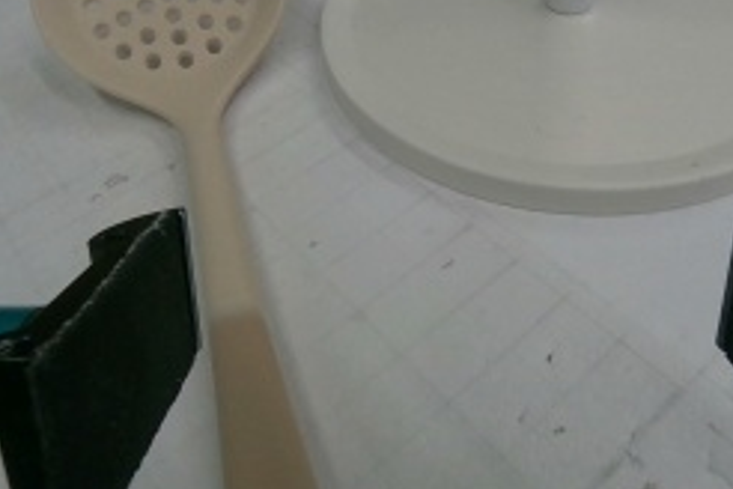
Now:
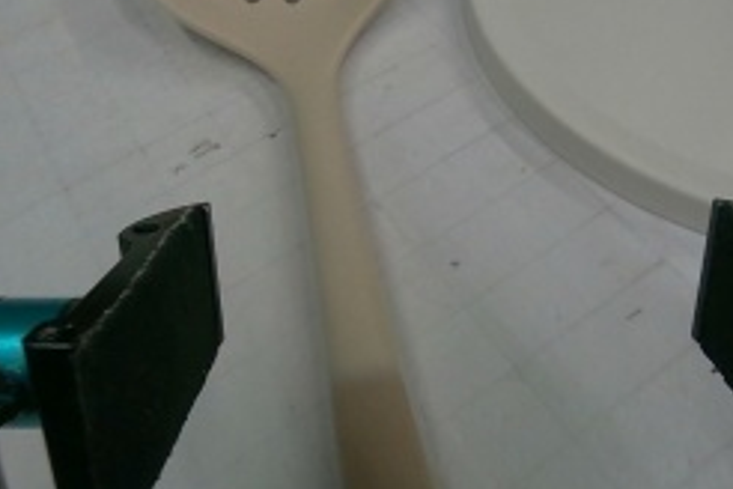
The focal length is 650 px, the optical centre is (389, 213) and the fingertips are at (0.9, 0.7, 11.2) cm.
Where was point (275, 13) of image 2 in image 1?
[172, 75]
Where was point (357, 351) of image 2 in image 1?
[234, 311]
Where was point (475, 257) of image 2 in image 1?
[328, 237]
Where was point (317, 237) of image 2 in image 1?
[204, 234]
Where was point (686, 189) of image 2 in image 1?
[491, 173]
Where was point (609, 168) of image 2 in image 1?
[429, 163]
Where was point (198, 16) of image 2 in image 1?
[108, 80]
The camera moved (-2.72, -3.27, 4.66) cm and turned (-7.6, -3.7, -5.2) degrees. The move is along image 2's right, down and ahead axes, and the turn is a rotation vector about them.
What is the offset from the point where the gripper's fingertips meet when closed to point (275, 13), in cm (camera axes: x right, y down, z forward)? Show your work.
Match in image 1: (172, 75)
Lens distortion: small
Without the rotation = (172, 75) rotated by (7.6, 3.7, 5.2) degrees = (228, -33)
Disparity in x = 228 - 275 = -47 px
Pixels from centre = 228 - 389 = -161 px
Depth = (focal length * move right - pixels from centre * move ahead) / disparity = (650 * (-2.72) - (-161) * 4.66) / (-47) = (-1768 - (-750.26)) / (-47) = -1017.74 / (-47) = 21.7 cm
Right of the camera = (x - centre x) * depth / focal length = (275 - 389) * 21.7 / 650 = -3.8 cm
Down from the camera = (y - centre y) * depth / focal length = (13 - 213) * 21.7 / 650 = -6.7 cm
From the fingertips = (right, down, depth) - fingertips = (-3.8, -6.7, 21.7) - (0.9, 0.7, 11.2) = (-4.7, -7.4, 10.5) cm
Between the fingers? no
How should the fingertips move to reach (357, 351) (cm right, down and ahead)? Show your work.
Match in image 1: (234, 311)
Lens distortion: small
Without the rotation = (234, 311) rotated by (7.6, 3.7, 5.2) degrees = (275, 211)
Disparity in y = 211 - 351 = -140 px
Pixels from centre = 211 - 213 = -2 px
Depth = (focal length * move down - pixels from centre * move ahead) / disparity = (650 * (-3.27) - (-2) * 4.66) / (-140) = (-2125.5 - (-9.32)) / (-140) = -2116.18 / (-140) = 15.1 cm
Right of the camera = (x - centre x) * depth / focal length = (357 - 389) * 15.1 / 650 = -0.7 cm
Down from the camera = (y - centre y) * depth / focal length = (351 - 213) * 15.1 / 650 = 3.2 cm
From the fingertips = (right, down, depth) - fingertips = (-0.7, 3.2, 15.1) - (0.9, 0.7, 11.2) = (-1.6, 2.5, 3.9) cm
Between the fingers? no
